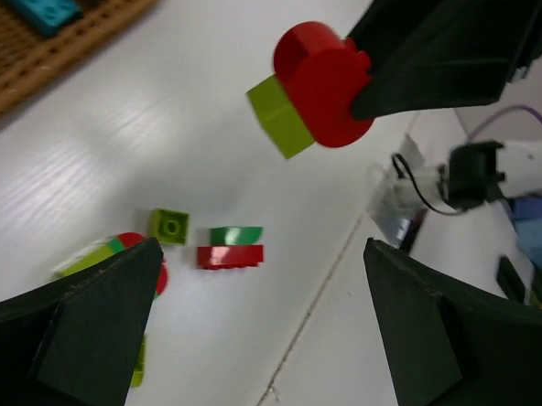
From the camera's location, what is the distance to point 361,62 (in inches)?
6.67

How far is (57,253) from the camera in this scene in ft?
0.967

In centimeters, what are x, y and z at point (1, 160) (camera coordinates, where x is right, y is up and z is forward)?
(-20.9, 3.3, 28.0)

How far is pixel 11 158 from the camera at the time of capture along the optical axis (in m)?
0.284

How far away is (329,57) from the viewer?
16.1 cm

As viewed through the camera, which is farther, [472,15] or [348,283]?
[348,283]

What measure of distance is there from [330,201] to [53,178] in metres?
0.335

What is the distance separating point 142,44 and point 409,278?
0.361 m

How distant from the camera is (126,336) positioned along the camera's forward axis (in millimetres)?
119

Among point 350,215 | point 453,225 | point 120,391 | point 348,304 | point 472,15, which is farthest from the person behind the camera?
point 453,225

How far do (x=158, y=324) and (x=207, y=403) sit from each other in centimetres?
9.8

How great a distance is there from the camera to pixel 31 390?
0.240 ft

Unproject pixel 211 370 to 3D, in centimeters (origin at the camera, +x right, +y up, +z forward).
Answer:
(-6.1, -17.0, 36.2)

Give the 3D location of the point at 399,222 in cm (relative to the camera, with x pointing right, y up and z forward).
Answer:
(21.5, -3.3, 59.5)

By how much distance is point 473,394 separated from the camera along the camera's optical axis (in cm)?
7.0

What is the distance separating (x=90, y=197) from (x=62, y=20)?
148 millimetres

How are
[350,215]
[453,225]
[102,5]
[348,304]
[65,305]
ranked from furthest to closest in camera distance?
[453,225] > [350,215] > [348,304] > [102,5] > [65,305]

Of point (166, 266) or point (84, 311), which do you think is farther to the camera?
point (166, 266)

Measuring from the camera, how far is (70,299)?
87 millimetres

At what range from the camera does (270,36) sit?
47.4cm

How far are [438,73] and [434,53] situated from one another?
1.2 centimetres

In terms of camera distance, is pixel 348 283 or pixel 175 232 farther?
pixel 348 283

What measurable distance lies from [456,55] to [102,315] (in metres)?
0.187
